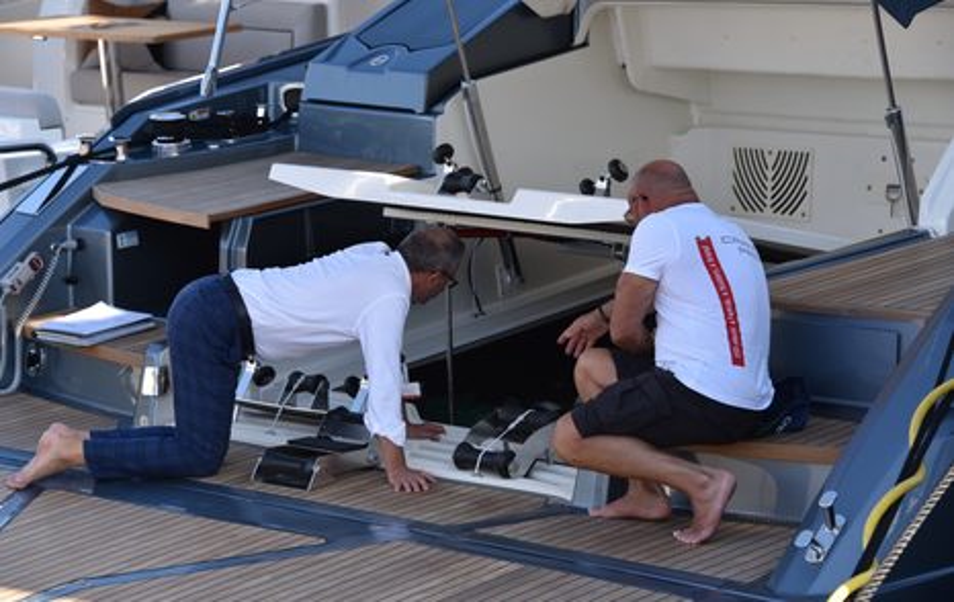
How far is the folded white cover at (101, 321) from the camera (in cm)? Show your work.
Edge pixels: (41, 340), (140, 311)
Real size ≈ 28.5 cm
Size in the image = √((140 - 41)² + (340 - 311)²) = 103 px
Focal length ≈ 3090 px
Distance from the camera = focal length · real size / size in the image = 3090 · 28.5 / 103 = 855.0 cm
